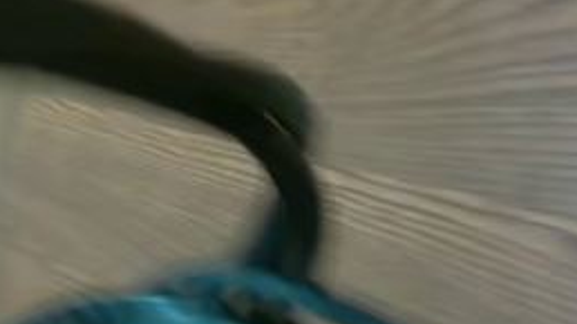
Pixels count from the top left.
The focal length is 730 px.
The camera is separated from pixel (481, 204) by 44.0 cm.
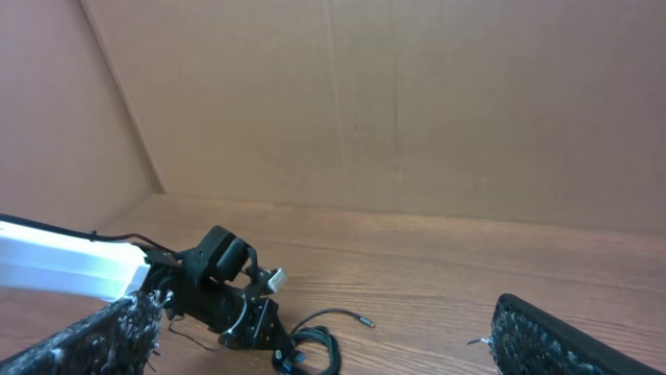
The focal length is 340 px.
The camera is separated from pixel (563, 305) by 57.9 cm.
